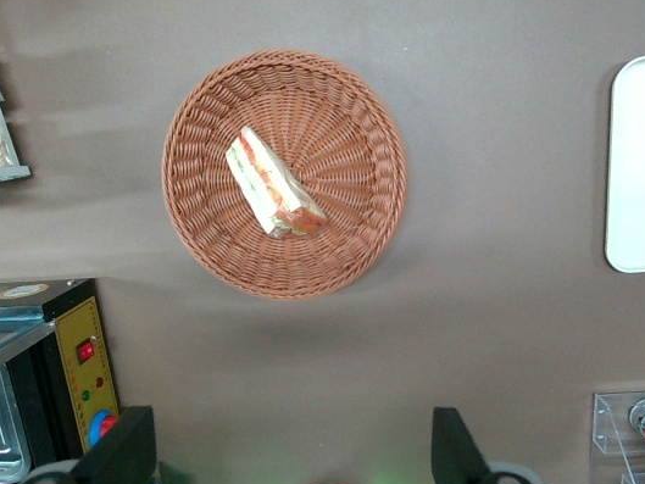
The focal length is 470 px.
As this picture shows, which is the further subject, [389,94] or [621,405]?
[621,405]

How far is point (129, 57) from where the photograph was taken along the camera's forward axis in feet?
1.970

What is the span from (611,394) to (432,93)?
0.489 metres

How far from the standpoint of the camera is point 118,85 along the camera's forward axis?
1.996ft

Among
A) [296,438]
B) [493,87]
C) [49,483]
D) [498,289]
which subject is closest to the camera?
[49,483]

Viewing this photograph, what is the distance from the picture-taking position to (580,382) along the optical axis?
65.0 centimetres

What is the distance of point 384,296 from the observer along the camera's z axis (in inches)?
25.31

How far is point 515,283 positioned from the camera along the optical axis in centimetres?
62.7

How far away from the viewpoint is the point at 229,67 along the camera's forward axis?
54.5 centimetres

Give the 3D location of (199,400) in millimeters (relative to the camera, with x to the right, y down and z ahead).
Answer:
(-183, 236, 695)

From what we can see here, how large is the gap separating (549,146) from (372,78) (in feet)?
0.775

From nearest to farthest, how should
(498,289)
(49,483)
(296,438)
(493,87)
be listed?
(49,483), (493,87), (498,289), (296,438)

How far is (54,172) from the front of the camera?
63.7 centimetres

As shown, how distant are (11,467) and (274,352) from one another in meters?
0.368

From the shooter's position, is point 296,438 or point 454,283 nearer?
point 454,283

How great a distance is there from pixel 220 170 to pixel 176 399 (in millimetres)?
348

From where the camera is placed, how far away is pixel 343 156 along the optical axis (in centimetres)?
59.5

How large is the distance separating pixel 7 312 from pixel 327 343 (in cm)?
39.3

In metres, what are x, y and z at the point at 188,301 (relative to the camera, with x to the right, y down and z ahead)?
(-0.188, 0.084, 0.664)

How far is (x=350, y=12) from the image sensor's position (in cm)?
57.3

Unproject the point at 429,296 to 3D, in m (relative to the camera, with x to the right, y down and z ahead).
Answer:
(0.146, 0.075, 0.639)

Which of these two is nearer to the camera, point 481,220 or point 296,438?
point 481,220

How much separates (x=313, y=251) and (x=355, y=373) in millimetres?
191
